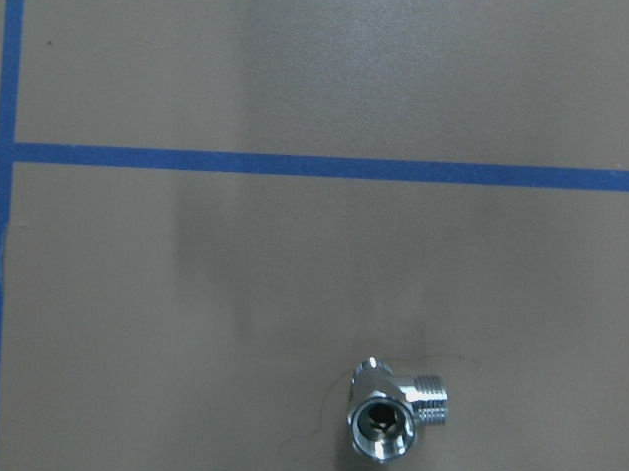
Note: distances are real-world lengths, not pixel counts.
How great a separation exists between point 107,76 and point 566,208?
0.789 feet

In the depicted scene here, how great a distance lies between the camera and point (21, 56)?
240 millimetres

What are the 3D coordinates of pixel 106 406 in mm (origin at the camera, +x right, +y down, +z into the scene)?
(-108, 89, 239)

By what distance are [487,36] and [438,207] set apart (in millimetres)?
87

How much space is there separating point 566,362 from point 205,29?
0.24 meters

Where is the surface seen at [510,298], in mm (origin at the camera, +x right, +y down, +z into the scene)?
(97, 31, 227)

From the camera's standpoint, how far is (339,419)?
0.762 feet

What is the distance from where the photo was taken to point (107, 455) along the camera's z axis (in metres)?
0.24

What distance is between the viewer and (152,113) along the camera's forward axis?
236mm

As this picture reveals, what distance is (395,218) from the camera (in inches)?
9.03

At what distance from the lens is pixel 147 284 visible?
0.779 ft

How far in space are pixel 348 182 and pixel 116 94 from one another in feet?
0.42

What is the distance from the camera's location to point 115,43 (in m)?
0.24

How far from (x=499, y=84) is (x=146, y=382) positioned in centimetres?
23.3

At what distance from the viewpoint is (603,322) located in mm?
224

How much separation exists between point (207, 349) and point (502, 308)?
0.491 feet

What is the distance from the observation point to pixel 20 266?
0.24 meters

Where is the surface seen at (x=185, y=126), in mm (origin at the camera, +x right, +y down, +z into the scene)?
(-66, -56, 235)
